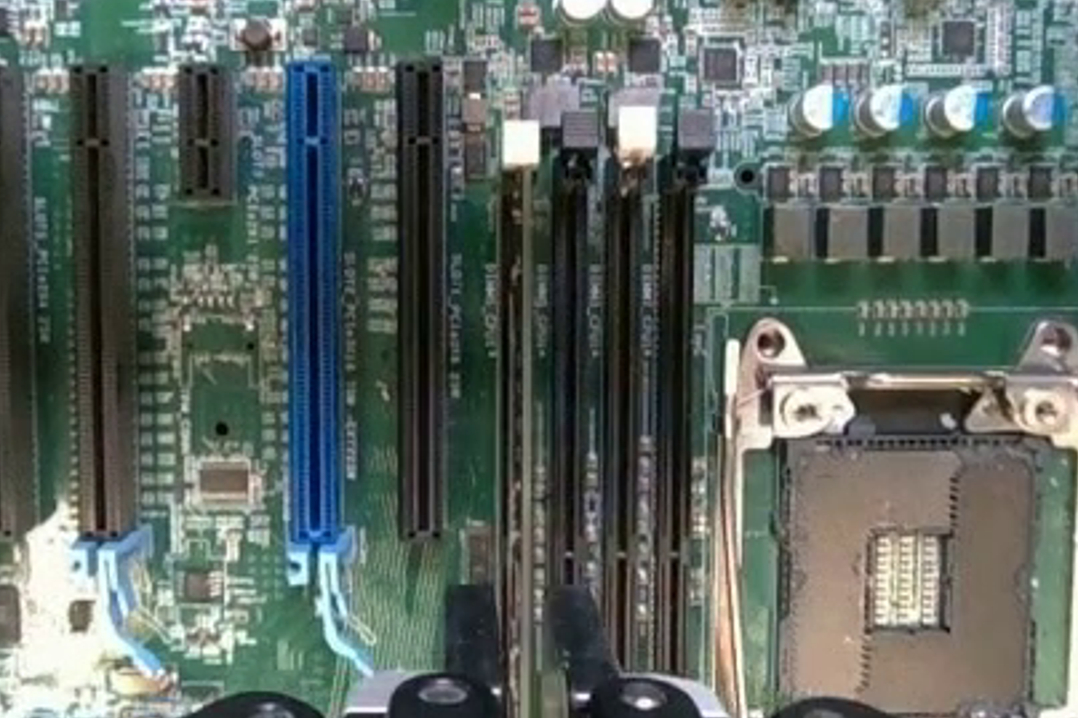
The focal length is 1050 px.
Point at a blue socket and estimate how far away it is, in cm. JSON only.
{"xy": [313, 308], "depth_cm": 19.9}
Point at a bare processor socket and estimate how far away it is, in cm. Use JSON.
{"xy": [911, 564], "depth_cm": 20.5}
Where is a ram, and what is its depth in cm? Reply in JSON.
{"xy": [518, 388], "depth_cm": 20.2}
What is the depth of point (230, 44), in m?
0.20
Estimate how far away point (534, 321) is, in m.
0.20
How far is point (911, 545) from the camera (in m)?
0.20
